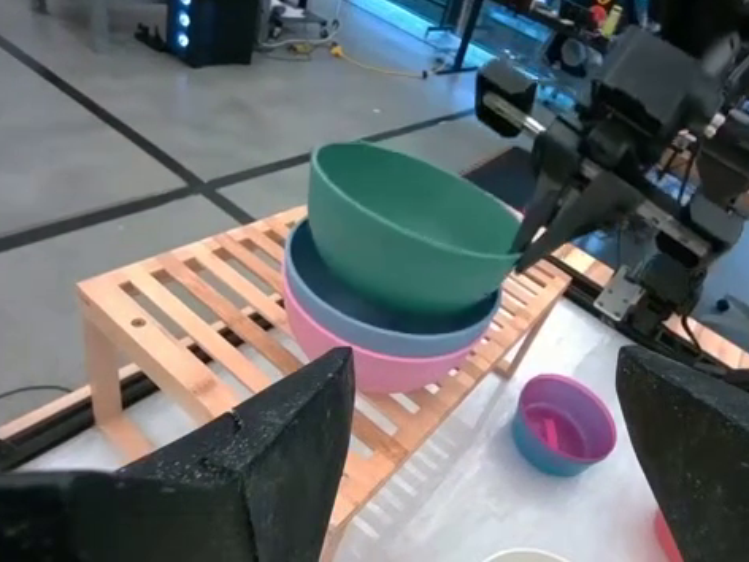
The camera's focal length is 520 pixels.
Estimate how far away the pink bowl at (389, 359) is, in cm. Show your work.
Real span: about 10.6 cm
Opposite edges: (290, 323), (440, 377)
Span in the image = sqrt((440 - 290)^2 + (377 - 323)^2) = 159 px
Depth = focal length * real span / span in the image = 520 * 10.6 / 159 = 34.7 cm
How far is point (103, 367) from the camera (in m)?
0.416
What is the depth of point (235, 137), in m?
2.773
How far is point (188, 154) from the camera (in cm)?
249.8
